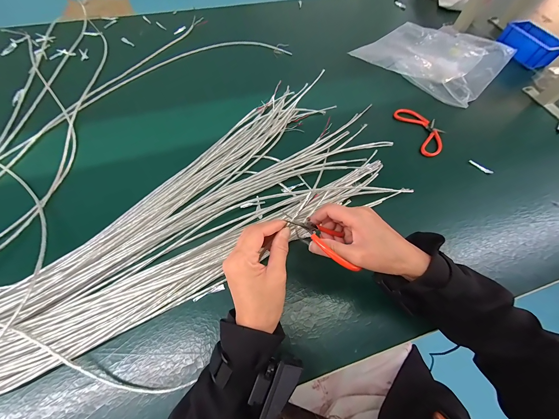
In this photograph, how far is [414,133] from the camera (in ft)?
1.732

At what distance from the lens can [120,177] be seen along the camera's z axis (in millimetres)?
462

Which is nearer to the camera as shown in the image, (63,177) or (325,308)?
(325,308)

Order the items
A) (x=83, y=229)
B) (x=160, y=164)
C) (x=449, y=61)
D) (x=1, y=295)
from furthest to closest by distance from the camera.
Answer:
(x=449, y=61) → (x=160, y=164) → (x=83, y=229) → (x=1, y=295)

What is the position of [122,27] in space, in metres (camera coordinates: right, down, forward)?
(-0.430, -0.499, 0.662)

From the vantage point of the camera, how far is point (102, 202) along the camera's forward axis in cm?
43.1

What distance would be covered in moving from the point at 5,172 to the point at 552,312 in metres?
1.980

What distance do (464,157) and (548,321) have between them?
1257mm

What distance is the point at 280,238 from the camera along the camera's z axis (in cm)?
28.0

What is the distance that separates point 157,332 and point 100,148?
14.51 inches

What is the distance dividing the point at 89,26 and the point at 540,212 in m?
1.112

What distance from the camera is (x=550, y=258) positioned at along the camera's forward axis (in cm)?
39.9

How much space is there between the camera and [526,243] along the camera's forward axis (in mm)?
410

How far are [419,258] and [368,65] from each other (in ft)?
1.733

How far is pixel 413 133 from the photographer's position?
1.731 feet

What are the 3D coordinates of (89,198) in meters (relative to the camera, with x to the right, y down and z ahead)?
(-0.334, -0.020, 0.425)

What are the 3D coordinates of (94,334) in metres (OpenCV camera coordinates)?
(-0.241, 0.163, 0.315)

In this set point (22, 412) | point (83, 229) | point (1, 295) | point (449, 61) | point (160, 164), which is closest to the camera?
point (22, 412)

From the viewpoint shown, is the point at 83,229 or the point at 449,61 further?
the point at 449,61

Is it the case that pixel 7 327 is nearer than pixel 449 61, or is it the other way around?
pixel 7 327

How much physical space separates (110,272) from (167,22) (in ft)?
2.368

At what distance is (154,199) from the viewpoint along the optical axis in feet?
1.349

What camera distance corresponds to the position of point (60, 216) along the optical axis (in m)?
0.392
